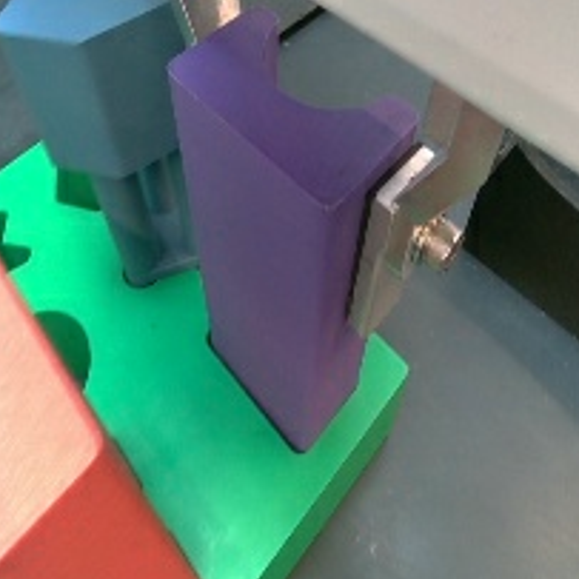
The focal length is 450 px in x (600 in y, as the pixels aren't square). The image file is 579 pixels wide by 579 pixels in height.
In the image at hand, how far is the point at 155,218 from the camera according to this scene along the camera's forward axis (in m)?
0.211

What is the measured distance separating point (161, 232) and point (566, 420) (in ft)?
0.716

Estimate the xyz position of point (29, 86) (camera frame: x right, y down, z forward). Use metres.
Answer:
(-0.089, -0.052, 0.150)

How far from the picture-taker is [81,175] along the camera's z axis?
28.0cm

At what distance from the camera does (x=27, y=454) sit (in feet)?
0.236

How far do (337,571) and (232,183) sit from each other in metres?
0.146

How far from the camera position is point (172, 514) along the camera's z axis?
0.545 feet

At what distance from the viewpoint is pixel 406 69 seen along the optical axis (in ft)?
1.237

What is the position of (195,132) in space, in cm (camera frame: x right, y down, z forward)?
(-2.7, -3.4, 13.0)

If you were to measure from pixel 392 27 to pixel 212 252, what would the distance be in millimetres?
95

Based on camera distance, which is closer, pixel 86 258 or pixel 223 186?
pixel 223 186

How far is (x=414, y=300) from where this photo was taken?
0.271 metres

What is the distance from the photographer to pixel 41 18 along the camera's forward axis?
0.457ft

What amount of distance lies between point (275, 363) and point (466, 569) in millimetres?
122

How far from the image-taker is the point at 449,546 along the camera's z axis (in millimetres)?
207

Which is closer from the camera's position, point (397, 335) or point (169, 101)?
point (169, 101)

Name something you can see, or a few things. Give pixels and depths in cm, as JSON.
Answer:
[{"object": "red-orange block", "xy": [35, 437], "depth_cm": 7.3}, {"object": "blue-grey pentagon column", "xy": [95, 81], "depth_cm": 14.2}, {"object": "green board", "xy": [340, 452], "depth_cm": 18.0}]

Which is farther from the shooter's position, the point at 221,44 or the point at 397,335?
the point at 397,335
